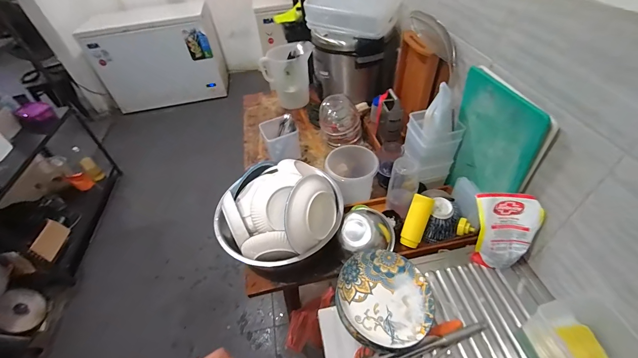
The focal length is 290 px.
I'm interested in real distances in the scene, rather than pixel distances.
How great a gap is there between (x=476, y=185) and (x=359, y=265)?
44.2 cm

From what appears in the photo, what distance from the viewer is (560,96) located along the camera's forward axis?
1.980ft

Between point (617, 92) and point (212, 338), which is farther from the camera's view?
point (212, 338)

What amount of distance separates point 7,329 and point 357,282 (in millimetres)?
1713

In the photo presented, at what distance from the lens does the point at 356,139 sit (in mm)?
1252

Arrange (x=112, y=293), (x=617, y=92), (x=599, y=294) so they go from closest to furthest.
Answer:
(x=617, y=92) < (x=599, y=294) < (x=112, y=293)

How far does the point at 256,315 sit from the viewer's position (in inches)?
59.67

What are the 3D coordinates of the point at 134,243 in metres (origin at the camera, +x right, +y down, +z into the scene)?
(-1.244, 0.440, 1.958)

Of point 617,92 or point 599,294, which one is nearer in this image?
point 617,92

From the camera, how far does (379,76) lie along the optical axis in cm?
131.1

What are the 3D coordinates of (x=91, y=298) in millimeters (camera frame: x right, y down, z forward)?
(-1341, 704, 1710)

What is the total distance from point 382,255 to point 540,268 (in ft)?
1.292

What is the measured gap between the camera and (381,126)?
1175 millimetres

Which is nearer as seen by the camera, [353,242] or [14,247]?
[353,242]

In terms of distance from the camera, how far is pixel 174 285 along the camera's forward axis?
65.80 inches

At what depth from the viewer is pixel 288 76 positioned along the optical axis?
54.83 inches

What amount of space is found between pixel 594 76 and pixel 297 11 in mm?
1468

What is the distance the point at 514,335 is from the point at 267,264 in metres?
0.620

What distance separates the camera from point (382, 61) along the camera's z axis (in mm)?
1275

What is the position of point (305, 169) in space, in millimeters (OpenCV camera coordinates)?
(-42, -31, 908)

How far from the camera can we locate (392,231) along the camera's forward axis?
856 millimetres

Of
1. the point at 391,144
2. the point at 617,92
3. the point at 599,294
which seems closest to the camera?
the point at 617,92

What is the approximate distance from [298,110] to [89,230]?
1.700 m
